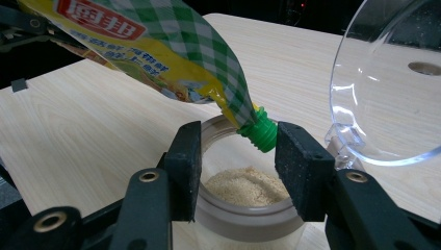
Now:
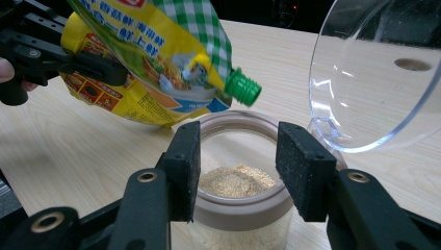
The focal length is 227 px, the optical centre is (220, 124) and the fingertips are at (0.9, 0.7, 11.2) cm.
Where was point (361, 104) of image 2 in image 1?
[389, 112]
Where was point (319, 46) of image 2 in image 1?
[343, 49]
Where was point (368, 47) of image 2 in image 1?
[399, 52]
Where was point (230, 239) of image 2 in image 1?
[239, 248]
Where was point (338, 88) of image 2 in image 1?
[362, 93]
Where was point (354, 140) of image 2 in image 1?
[382, 151]
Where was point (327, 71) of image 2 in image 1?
[350, 75]
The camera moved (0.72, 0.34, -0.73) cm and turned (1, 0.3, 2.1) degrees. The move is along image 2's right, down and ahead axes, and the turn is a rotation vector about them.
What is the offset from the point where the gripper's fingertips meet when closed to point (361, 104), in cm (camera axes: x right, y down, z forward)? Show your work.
Match in image 1: (389, 112)
Lens distortion: small
With the camera's turn undone = (389, 112) rotated by (-1, -0.3, -2.1) degrees = (387, 110)
Disparity in x = 387 − 361 = 26 px
Pixels from centre = 387 − 220 = 167 px
Depth = (focal length × move right − pixels from centre × move ahead) ÷ disparity = (227 × 0.72 − 167 × (-0.73)) ÷ 26 = (163.44 − (-121.91)) ÷ 26 = 285.35 ÷ 26 = 11.0 cm
Right of the camera = (x − centre x) × depth ÷ focal length = (361 − 220) × 11.0 ÷ 227 = 6.8 cm
Down from the camera = (y − centre y) × depth ÷ focal length = (104 − 124) × 11.0 ÷ 227 = -1.0 cm
From the fingertips = (right, down, depth) − fingertips = (6.8, -1.0, 11.0) − (0.9, 0.7, 11.2) = (5.9, -1.7, -0.2) cm
Between the fingers? no
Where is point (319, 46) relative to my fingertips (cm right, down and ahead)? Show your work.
Match in image 1: (343, 49)
Lens distortion: small
With the camera's turn undone = (343, 49) rotated by (-1, -0.3, -2.1) degrees = (338, 49)
Disparity in x = 338 − 319 = 19 px
Pixels from centre = 338 − 220 = 118 px
Depth = (focal length × move right − pixels from centre × move ahead) ÷ disparity = (227 × 0.72 − 118 × (-0.73)) ÷ 19 = (163.44 − (-86.14)) ÷ 19 = 249.58 ÷ 19 = 13.1 cm
Right of the camera = (x − centre x) × depth ÷ focal length = (319 − 220) × 13.1 ÷ 227 = 5.7 cm
Down from the camera = (y − centre y) × depth ÷ focal length = (46 − 124) × 13.1 ÷ 227 = -4.5 cm
From the fingertips = (right, down, depth) − fingertips = (5.7, -4.5, 13.1) − (0.9, 0.7, 11.2) = (4.8, -5.2, 1.9) cm
Between the fingers? no
